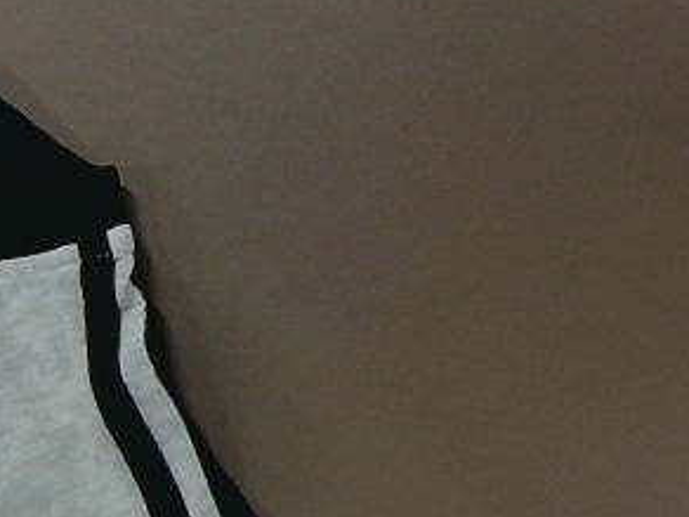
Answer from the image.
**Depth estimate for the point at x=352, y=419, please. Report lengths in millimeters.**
341

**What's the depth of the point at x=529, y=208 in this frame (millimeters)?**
344

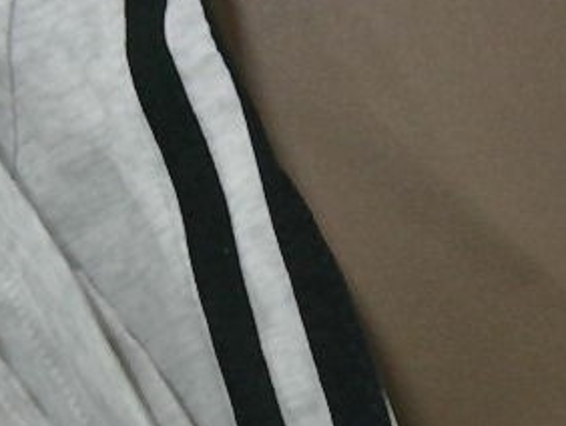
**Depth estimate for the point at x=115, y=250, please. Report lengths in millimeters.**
224

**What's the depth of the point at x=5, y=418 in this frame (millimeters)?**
215

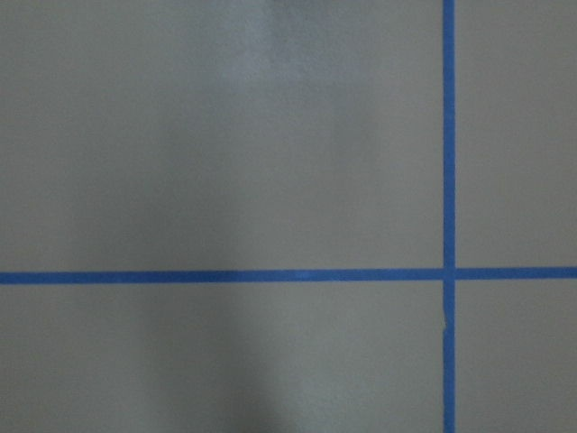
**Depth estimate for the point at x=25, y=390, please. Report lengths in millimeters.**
331

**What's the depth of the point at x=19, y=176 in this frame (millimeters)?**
333

